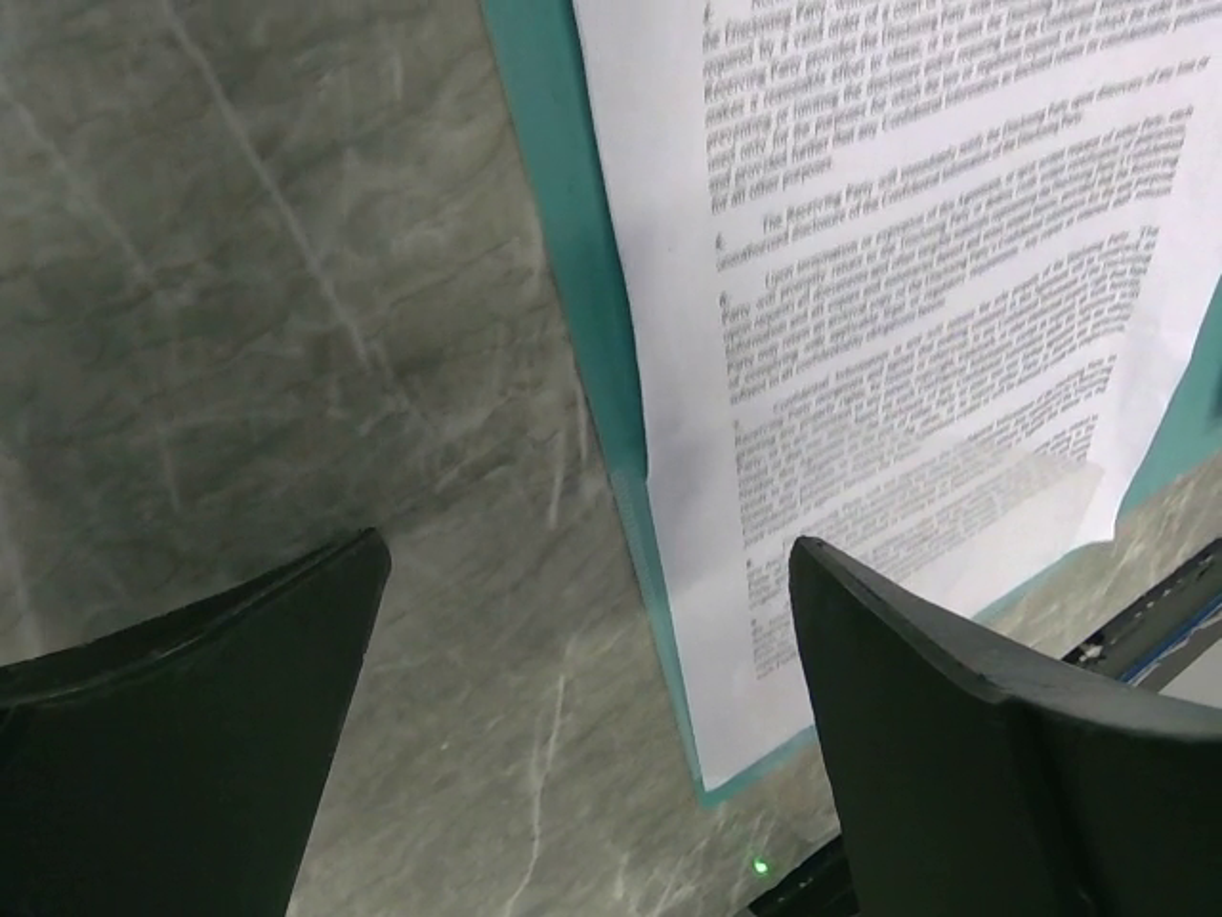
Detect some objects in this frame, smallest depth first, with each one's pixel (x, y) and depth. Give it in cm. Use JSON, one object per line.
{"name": "teal folder", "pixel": [539, 54], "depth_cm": 12.5}
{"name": "white printed paper", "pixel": [921, 289], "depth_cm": 19.8}

